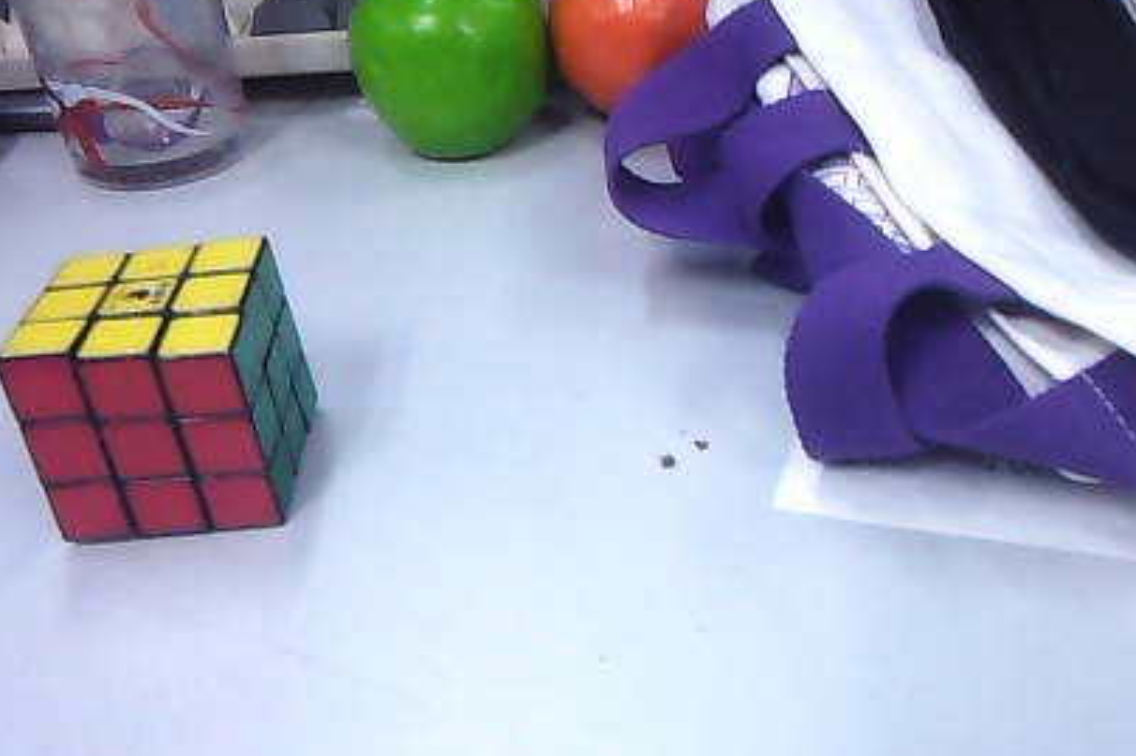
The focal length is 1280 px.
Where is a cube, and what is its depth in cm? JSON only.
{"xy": [156, 380], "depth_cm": 31.0}
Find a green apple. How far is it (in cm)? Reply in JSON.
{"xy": [451, 35], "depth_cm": 48.8}
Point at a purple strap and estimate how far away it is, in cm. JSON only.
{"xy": [895, 378], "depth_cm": 30.4}
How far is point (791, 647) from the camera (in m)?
0.292
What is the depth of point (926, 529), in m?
0.321
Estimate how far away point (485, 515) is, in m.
0.338
